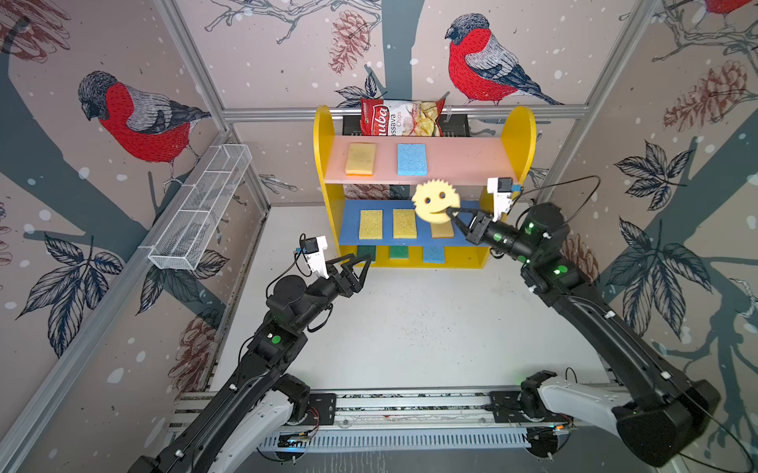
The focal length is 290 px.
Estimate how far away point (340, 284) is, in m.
0.589
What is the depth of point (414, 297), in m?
0.955
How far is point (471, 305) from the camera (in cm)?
94.1
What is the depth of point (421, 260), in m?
1.034
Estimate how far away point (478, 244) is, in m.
0.579
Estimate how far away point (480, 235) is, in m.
0.569
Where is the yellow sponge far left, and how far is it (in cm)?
(404, 222), 95.8 cm
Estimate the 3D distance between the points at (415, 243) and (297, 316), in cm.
47.8
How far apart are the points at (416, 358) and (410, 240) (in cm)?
35.1
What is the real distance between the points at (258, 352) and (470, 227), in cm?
47.2
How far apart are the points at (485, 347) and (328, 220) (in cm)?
60.0
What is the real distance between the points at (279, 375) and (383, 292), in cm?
48.9
